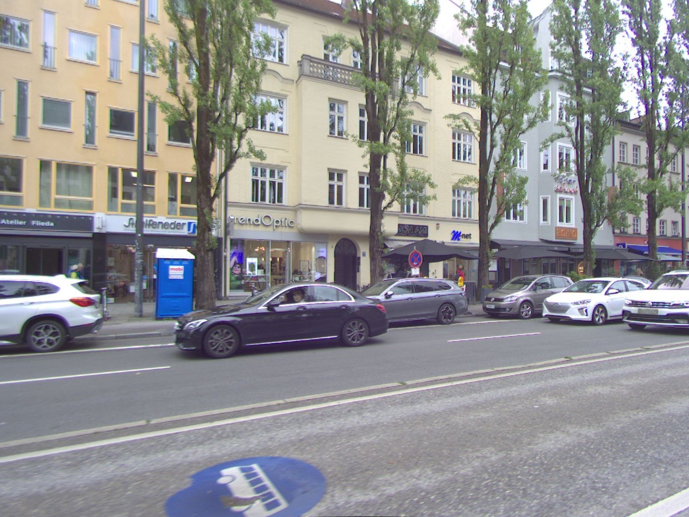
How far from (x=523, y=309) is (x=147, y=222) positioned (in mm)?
16978

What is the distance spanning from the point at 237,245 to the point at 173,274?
8.00 meters

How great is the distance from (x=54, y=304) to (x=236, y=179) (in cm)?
1374

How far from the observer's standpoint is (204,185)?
1608 centimetres

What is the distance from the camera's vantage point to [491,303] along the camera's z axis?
15.4 meters

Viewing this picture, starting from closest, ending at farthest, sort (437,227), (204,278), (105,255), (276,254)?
(204,278) < (105,255) < (437,227) < (276,254)

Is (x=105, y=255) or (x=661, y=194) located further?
(x=661, y=194)

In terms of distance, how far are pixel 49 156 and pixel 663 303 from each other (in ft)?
76.9

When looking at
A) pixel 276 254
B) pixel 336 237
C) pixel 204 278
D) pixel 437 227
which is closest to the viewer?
pixel 204 278

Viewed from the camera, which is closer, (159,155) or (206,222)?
(206,222)

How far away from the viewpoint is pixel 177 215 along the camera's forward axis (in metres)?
21.1

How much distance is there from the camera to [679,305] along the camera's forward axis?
1038 cm

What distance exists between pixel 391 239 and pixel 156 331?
53.0ft

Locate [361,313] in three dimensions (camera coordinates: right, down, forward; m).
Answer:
(0.38, 1.19, 9.50)

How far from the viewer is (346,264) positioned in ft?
93.5

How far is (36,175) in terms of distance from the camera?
62.2 feet

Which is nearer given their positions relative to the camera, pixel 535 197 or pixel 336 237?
pixel 336 237

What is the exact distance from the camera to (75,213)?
19.5 metres

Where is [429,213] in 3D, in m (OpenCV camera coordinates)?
(5.51, -2.77, 26.95)

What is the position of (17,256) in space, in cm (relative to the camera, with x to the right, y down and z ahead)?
(-1378, -10, 1869)

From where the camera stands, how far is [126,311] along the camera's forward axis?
1528 centimetres

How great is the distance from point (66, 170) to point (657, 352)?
22504mm

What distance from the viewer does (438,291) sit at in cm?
1351
